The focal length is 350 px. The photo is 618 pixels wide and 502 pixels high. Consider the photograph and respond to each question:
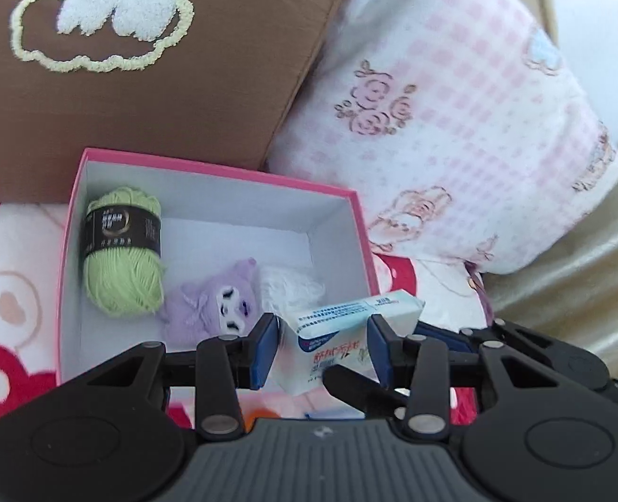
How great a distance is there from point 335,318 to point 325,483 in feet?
0.349

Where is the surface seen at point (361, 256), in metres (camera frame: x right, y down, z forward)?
(0.055, 0.006, 0.370)

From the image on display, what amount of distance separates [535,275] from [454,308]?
40.5 cm

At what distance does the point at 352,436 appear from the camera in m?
0.059

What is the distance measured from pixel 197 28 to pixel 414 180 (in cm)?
29.5

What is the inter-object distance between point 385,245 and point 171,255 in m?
0.298

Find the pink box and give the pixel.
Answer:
(204, 167)

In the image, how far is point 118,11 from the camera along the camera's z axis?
0.592 ft

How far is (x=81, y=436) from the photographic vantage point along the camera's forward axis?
0.051m

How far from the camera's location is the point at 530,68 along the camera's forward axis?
28.7 centimetres

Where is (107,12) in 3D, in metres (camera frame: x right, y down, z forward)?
(-0.147, -0.168, 0.178)

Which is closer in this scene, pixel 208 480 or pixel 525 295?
pixel 208 480

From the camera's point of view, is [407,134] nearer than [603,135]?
Yes

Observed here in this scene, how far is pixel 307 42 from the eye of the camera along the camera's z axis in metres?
0.258

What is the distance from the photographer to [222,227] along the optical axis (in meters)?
0.408

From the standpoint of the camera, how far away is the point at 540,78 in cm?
29.8

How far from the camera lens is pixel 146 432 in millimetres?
56
